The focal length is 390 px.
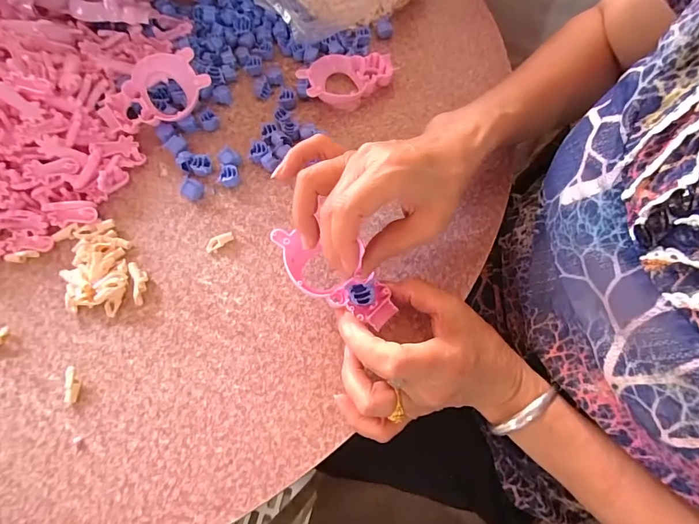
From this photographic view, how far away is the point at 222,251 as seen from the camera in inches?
13.11

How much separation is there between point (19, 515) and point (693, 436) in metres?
0.398

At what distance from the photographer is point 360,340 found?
0.758 ft

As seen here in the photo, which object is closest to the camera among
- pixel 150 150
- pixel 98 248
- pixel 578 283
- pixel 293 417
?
pixel 578 283

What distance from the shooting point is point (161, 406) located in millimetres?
282

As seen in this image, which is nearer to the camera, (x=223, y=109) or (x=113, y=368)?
(x=113, y=368)

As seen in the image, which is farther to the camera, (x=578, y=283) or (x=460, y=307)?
(x=460, y=307)

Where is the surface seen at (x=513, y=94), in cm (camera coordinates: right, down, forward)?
(12.9, -13.1, 30.2)

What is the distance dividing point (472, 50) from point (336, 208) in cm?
33.5

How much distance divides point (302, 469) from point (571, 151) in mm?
282

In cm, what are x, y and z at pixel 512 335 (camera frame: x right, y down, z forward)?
(13.6, 6.1, 32.2)

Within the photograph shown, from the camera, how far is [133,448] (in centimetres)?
27.0

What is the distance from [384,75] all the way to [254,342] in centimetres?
29.7

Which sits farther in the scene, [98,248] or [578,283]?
[98,248]

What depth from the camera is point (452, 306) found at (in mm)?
274

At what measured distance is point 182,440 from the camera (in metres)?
0.272

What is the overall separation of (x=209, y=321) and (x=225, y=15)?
347 mm

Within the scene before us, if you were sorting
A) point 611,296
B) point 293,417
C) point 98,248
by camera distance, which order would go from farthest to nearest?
1. point 98,248
2. point 293,417
3. point 611,296

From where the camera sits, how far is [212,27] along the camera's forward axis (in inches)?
17.14

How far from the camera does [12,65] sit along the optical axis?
0.345 m

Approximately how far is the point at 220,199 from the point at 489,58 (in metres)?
0.334

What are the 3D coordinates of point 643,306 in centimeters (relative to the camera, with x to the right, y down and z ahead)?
(15.3, 2.3, 20.1)

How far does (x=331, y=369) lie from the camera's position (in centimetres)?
29.1
